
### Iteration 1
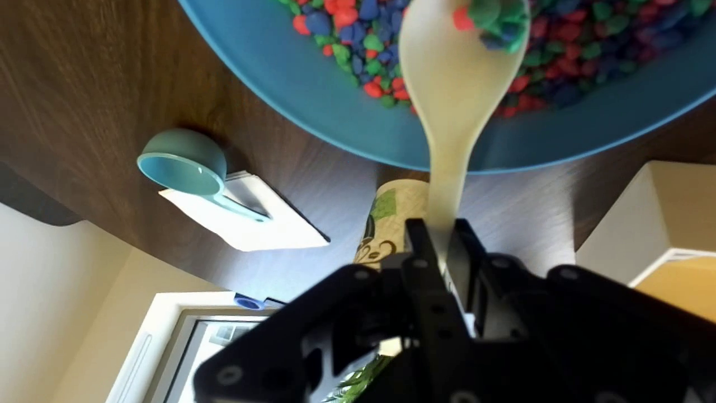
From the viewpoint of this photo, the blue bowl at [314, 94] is 170 mm away.
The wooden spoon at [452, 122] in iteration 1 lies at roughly 139 mm from the camera.

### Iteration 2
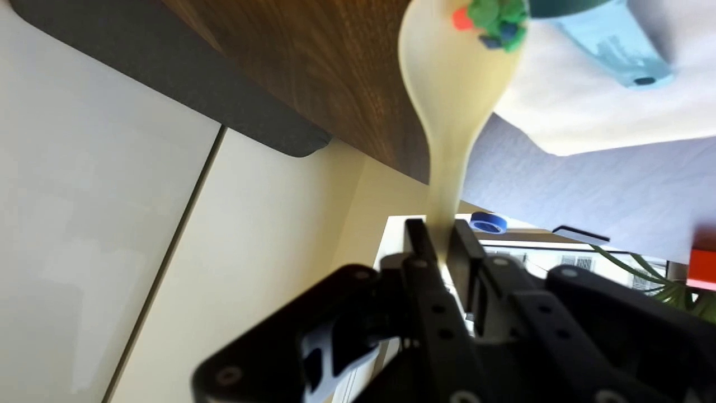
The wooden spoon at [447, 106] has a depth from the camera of 137 mm.
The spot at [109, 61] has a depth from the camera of 1248 mm.
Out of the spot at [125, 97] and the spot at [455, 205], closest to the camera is the spot at [455, 205].
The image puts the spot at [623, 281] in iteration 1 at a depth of 262 mm.
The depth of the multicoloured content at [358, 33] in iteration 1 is 159 mm.
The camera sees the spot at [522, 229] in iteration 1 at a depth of 343 mm.
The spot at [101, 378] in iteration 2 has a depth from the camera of 1303 mm.
